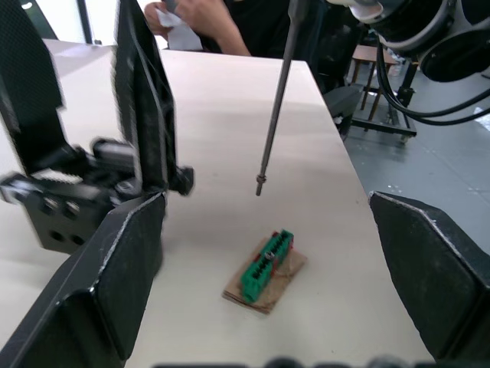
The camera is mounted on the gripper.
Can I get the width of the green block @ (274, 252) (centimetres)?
1.2 centimetres
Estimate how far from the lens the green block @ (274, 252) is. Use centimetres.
17.7 centimetres
